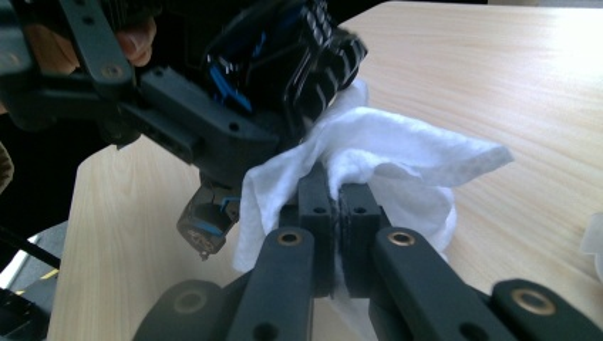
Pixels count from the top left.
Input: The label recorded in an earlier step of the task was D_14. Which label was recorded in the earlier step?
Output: The label recorded in the earlier step was D_14.
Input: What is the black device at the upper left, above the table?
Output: Another robotic gripper
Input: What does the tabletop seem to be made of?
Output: Light wood or wood-look laminate
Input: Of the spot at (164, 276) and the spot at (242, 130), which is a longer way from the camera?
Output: the spot at (164, 276)
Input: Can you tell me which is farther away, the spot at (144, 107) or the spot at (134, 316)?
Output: the spot at (134, 316)
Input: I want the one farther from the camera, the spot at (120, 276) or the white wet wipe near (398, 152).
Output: the spot at (120, 276)
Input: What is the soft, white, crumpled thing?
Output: It looks like a white wipe or thin cloth.
